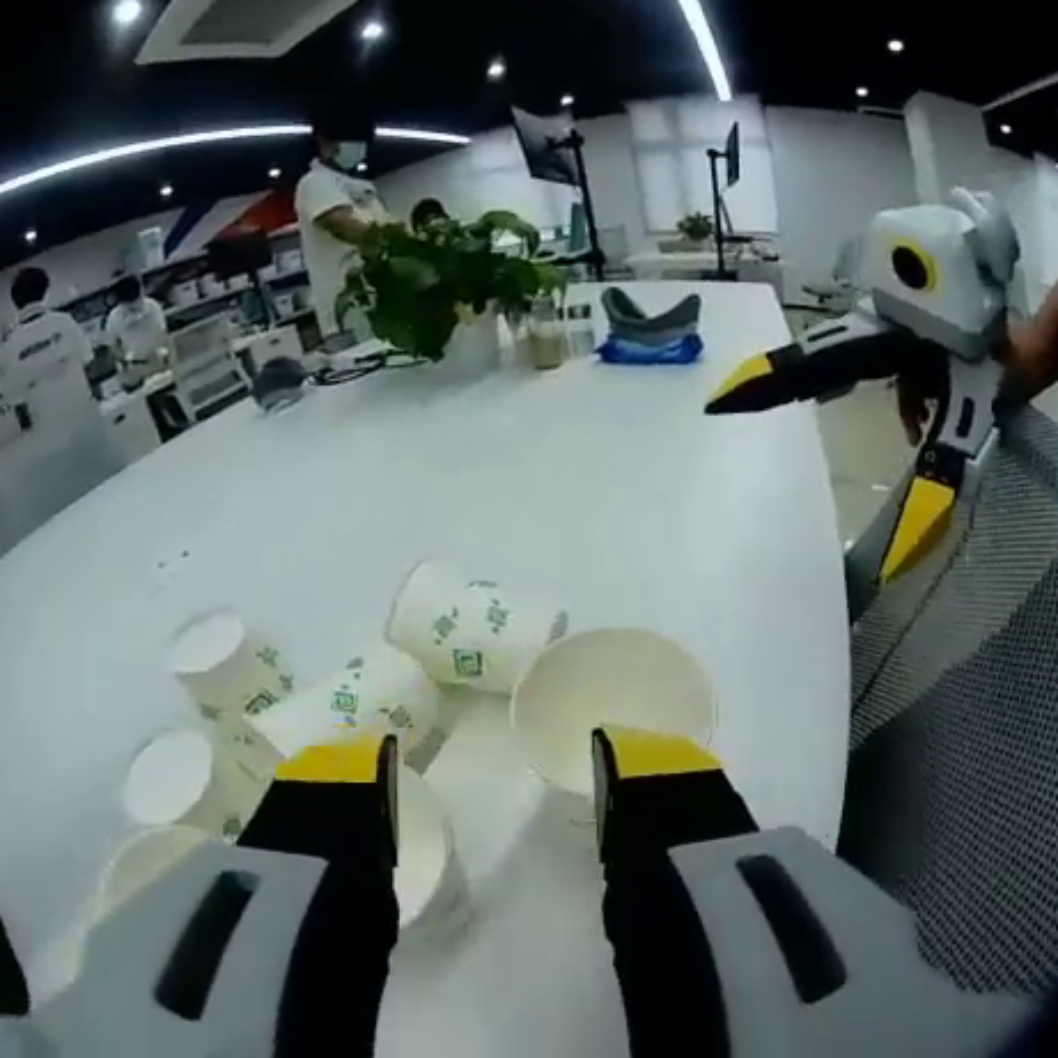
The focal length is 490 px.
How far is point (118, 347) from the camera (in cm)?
282.2
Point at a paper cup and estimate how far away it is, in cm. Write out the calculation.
Pixel: (473, 634)
Endpoints: (454, 682), (492, 584)
Span in the image = sqrt((492 - 454)^2 + (682 - 584)^2) = 105 px
Physical span ≈ 5.5 cm
Depth = focal length * physical span / span in the image = 490 * 5.5 / 105 = 25.7 cm
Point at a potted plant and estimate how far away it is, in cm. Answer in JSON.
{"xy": [439, 278], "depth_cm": 68.7}
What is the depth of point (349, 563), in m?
0.405
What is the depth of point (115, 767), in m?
0.229
